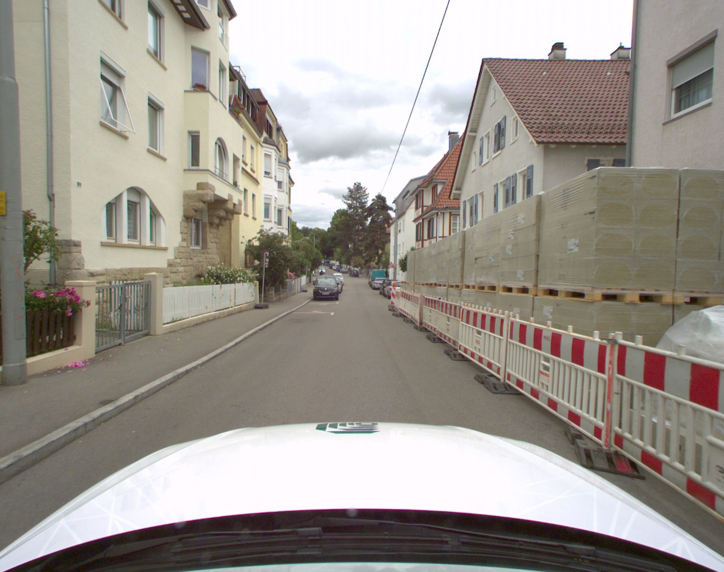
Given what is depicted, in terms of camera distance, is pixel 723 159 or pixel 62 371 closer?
pixel 62 371

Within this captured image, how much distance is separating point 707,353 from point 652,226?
1.46 metres

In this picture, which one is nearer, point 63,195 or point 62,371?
point 62,371

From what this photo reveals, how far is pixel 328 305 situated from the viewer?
2210 centimetres

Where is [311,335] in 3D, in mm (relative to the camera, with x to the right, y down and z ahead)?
(-1429, 1345, 10476)

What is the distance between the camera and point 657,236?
4.01 metres

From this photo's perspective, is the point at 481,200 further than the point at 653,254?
Yes

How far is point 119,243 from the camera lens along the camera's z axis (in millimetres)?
10634

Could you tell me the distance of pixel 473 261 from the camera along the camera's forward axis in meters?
8.14

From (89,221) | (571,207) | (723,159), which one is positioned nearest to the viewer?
(571,207)

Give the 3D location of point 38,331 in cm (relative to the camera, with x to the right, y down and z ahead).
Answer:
(-484, 67, 540)

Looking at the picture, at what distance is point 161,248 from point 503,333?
11691 millimetres

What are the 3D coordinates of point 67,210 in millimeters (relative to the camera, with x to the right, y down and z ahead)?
(-6982, -1774, 8556)

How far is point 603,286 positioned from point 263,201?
86.0 feet

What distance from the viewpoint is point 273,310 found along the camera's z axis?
1774cm

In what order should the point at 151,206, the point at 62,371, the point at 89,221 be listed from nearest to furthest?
the point at 62,371
the point at 89,221
the point at 151,206

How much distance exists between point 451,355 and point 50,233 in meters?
7.70

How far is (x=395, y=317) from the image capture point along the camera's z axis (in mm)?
15852

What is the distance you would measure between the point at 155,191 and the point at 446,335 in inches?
414

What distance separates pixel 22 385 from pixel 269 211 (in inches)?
967

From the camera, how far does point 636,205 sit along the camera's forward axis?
4.00m

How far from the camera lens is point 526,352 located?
496cm

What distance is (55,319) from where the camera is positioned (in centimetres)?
580
